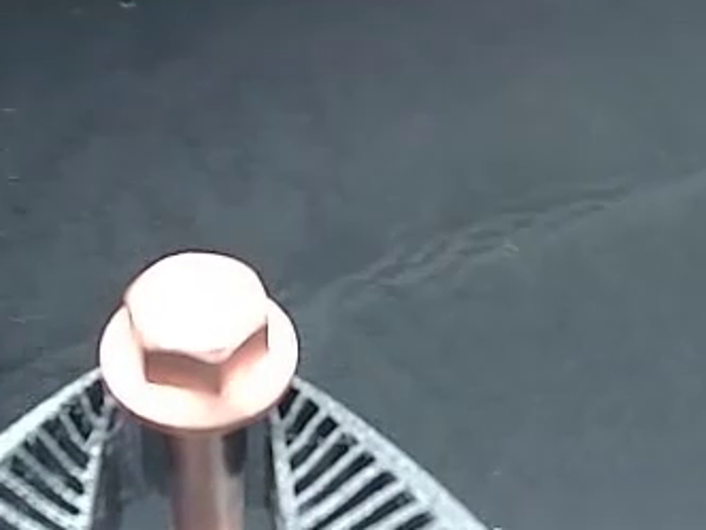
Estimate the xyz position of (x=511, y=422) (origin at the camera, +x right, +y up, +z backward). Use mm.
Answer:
(58, -58, -365)

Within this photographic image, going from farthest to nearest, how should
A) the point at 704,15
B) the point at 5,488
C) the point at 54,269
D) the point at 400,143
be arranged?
the point at 704,15, the point at 400,143, the point at 54,269, the point at 5,488

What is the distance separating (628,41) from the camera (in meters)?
0.52

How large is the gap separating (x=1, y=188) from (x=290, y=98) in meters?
0.13

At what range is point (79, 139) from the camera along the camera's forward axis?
0.32 meters

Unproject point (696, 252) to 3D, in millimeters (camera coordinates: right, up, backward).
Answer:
(158, 6, -461)

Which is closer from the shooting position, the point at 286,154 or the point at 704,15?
the point at 286,154

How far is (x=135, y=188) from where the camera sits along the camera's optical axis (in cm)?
32.3

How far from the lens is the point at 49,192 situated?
0.997 feet

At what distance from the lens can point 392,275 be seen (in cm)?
36.9

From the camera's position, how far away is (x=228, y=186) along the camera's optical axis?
1.132 ft

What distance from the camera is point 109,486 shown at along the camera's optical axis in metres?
0.10

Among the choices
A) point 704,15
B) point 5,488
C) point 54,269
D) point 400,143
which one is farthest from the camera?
point 704,15

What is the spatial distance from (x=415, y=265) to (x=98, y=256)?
5.05 inches

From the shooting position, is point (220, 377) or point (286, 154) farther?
point (286, 154)

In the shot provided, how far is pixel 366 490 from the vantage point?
99mm

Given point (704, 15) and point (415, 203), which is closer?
point (415, 203)

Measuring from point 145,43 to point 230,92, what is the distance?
0.121ft

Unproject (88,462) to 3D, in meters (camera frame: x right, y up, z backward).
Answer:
(-0.029, -0.022, -0.105)

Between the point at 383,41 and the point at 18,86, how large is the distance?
17.2 centimetres

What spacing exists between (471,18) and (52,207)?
0.24 m

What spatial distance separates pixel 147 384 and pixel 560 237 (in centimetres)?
33.7

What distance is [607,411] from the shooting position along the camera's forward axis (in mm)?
390
